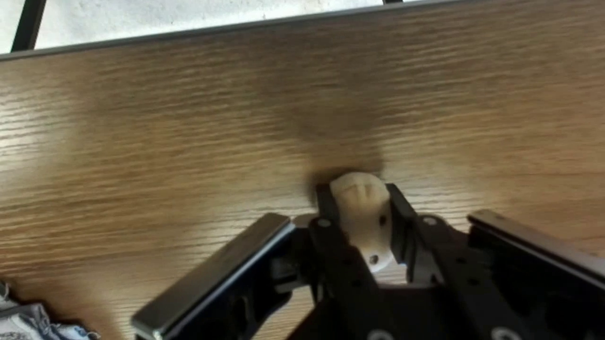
1. Depth estimate for point (352, 250), please. No need to be exact.
103 mm
2. What's the distance to the point near (361, 213) from the camera position? No need to be exact.
138 mm
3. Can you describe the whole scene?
A black gripper reaches in from the bottom of the view and holds a pale object with dark spots between its fingers. Below it is a brown wood-grain surface, with a light floor crossed by dark lines beyond its far edge. Part of a crumpled grey and white item shows in the bottom left corner.
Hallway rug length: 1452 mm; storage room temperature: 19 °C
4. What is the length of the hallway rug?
The hallway rug is 1452 mm long.
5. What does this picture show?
A black gripper is holding a pale, rounded object with small dark spots over a brown wood-grain surface.
